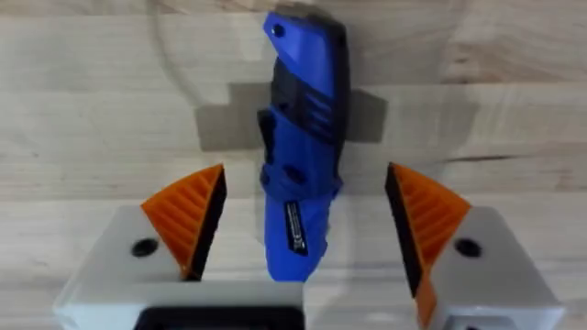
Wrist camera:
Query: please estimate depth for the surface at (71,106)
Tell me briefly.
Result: Roughly 225 millimeters from the viewpoint.
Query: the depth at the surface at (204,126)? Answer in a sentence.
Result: The surface at (204,126) sits about 234 millimeters away.
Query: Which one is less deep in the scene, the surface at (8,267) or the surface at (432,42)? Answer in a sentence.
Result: The surface at (432,42) is in front.
